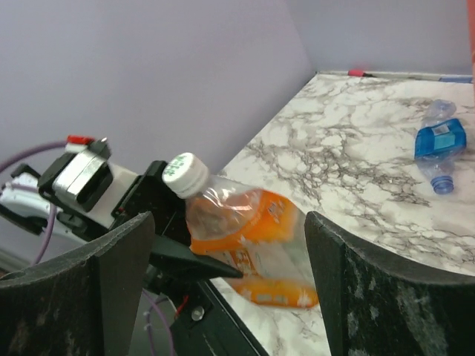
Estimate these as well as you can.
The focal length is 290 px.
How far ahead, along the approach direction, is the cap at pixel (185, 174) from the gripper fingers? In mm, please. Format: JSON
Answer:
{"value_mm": 57}
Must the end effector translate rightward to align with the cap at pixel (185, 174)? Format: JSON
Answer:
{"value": false}
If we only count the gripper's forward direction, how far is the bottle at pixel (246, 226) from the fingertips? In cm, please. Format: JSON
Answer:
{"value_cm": 4}
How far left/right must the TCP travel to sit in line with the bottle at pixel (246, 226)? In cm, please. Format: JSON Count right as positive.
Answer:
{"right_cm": 1}
